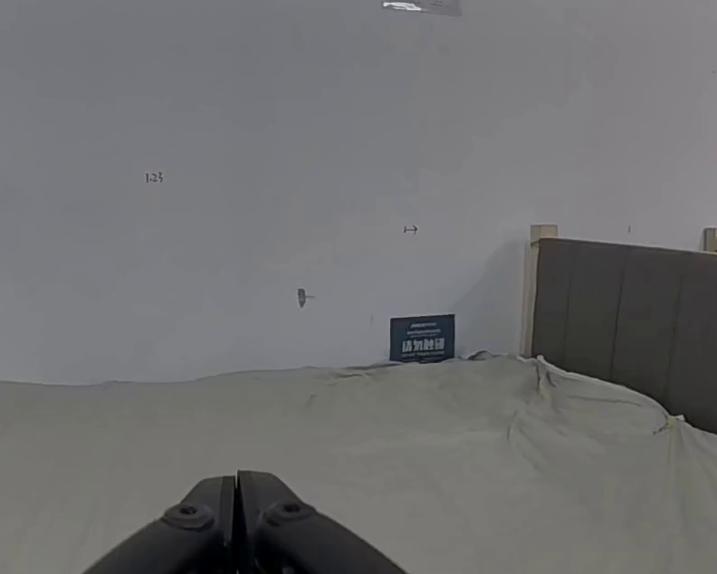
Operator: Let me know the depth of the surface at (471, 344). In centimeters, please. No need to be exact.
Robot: 135 cm, roughly.
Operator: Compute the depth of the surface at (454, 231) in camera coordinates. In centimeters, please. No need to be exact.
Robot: 130 cm from the camera.
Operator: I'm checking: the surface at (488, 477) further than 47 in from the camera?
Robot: No
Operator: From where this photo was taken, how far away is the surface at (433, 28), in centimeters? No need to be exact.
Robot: 121 cm or so.
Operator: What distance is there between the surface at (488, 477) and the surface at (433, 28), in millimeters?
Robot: Just about 1055 mm.
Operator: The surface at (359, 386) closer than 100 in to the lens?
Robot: Yes
